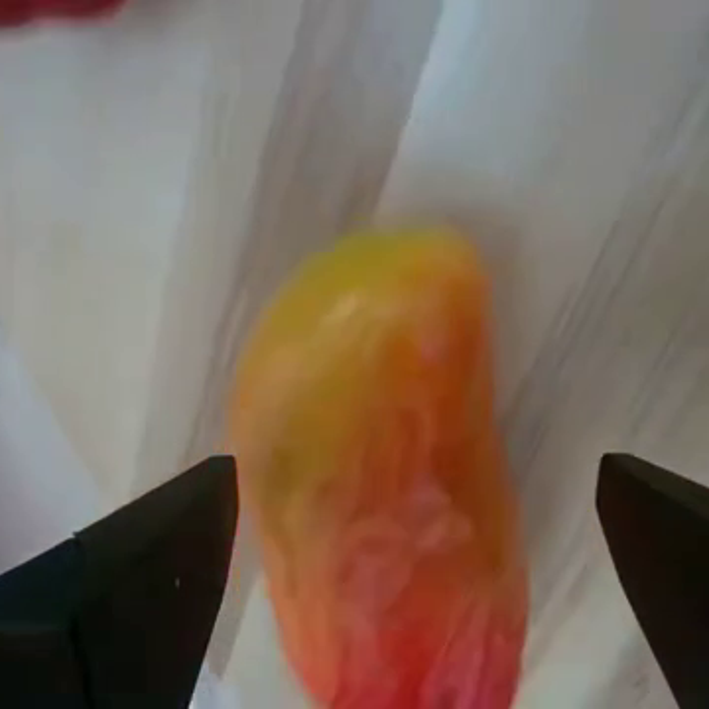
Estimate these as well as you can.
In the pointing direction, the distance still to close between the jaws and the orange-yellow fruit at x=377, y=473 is 6 mm.
